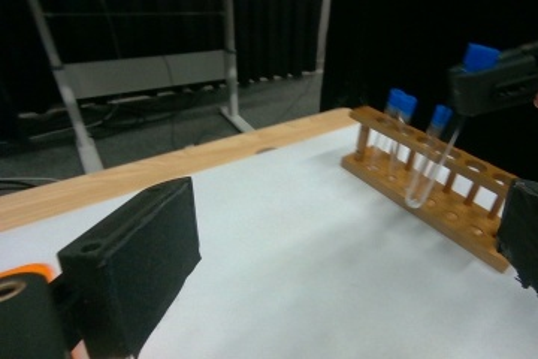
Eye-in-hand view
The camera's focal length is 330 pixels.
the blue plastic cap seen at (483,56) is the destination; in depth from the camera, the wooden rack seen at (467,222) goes closer
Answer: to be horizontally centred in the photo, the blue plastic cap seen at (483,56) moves left.
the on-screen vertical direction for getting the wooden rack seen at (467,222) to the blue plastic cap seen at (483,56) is up
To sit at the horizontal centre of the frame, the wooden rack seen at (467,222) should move left.
